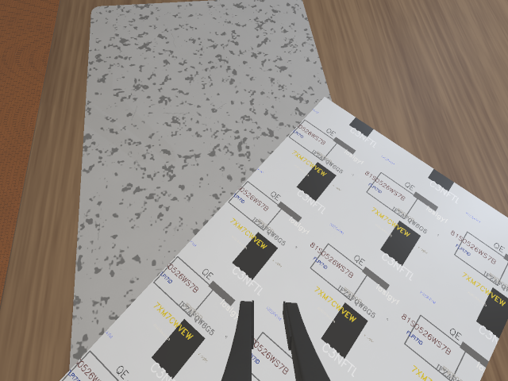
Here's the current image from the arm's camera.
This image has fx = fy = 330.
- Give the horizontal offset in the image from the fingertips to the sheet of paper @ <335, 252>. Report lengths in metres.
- About 0.054 metres right.
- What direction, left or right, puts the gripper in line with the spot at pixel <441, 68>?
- Looks like right.
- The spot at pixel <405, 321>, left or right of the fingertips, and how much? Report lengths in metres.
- That's 0.099 metres right.
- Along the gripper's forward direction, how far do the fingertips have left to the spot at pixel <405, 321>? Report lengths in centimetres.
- Close to 6.6 centimetres.
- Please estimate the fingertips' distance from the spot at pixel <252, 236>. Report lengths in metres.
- 0.094 metres, roughly.
